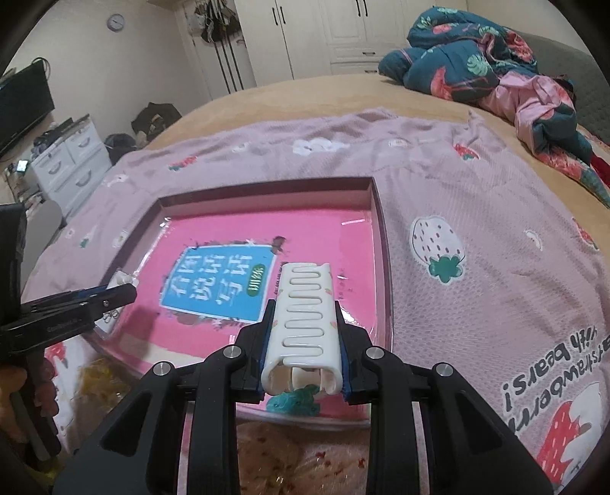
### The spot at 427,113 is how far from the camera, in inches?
19.4 in.

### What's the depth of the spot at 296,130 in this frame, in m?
0.417 m.

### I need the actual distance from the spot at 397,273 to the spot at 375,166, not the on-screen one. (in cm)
17.9 cm.

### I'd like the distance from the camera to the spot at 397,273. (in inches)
7.3 in.

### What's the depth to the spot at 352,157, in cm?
32.9 cm.

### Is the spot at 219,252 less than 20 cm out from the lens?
No.

